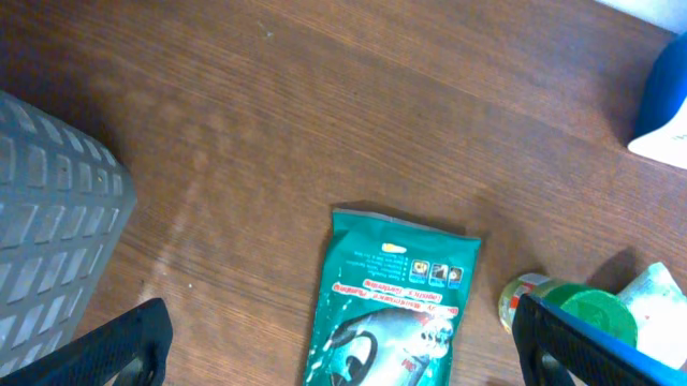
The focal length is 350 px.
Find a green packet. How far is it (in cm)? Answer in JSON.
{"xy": [399, 264], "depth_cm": 31.2}
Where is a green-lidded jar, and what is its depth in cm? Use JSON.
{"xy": [583, 300], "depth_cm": 25.6}
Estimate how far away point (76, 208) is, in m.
0.23
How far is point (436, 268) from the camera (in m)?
0.31
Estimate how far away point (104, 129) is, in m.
0.33
